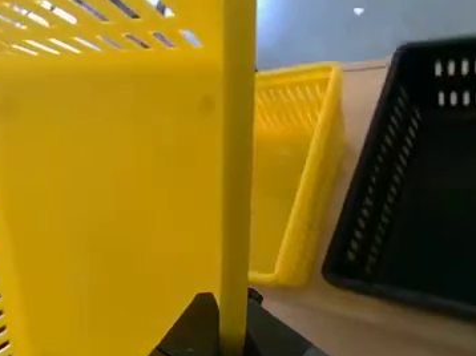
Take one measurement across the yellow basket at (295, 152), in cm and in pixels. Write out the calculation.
True size ~ 17.0 cm
Opposite edges: (293, 285), (301, 67)
Size in pixels = sqrt((301 - 293)**2 + (285 - 67)**2) = 218 px
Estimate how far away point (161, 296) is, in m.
0.192
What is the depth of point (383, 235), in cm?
31.6
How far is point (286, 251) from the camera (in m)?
0.290
